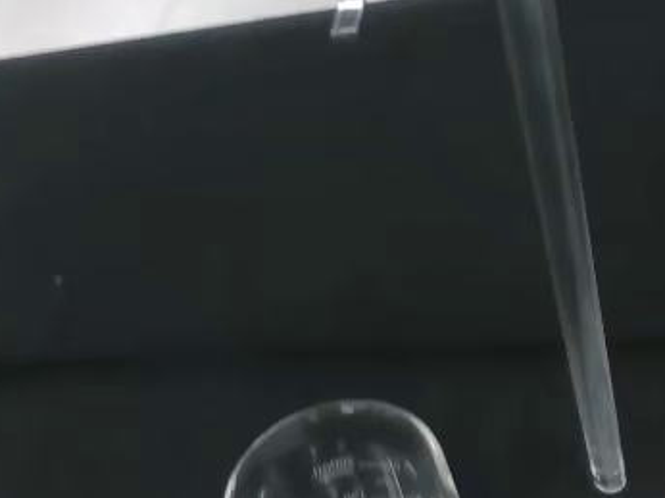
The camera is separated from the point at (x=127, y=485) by 50 centimeters.
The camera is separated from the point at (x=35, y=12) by 280 centimeters.
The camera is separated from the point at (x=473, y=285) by 55 centimeters.
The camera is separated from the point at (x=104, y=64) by 83 centimeters.
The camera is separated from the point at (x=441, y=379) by 51 centimeters.
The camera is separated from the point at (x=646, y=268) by 53 centimeters.
